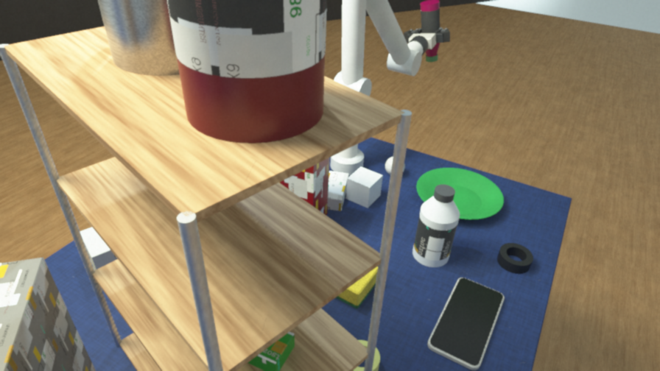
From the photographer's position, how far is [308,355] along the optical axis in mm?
455

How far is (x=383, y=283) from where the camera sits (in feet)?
1.300

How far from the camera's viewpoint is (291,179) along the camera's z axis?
2.436 ft

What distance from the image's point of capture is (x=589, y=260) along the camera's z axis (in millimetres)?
1705

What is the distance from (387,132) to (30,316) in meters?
2.137

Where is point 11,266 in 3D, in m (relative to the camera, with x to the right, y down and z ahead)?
(-0.294, 0.074, 0.427)

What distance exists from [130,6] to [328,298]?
246 mm

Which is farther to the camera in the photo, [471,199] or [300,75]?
[471,199]

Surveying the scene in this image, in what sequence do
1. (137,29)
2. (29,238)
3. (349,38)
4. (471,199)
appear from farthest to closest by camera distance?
(29,238) → (471,199) → (349,38) → (137,29)

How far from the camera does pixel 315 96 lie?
0.275 meters

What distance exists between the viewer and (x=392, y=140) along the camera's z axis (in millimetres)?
2362

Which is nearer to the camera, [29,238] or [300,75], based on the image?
[300,75]

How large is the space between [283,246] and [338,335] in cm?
14.3

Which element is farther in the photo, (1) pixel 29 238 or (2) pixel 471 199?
(1) pixel 29 238

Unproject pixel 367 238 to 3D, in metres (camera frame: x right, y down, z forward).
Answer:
(0.064, 0.091, 0.799)

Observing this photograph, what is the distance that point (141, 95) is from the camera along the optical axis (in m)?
0.312

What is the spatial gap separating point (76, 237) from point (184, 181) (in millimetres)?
332

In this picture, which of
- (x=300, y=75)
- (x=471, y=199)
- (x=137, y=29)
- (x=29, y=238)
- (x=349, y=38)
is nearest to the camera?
(x=300, y=75)

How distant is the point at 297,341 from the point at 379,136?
6.512 ft

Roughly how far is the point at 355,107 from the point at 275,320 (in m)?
0.159

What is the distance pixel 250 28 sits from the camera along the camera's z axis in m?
0.228

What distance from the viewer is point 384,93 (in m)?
2.817

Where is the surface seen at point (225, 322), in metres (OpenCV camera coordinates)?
(-0.074, 0.096, 0.325)
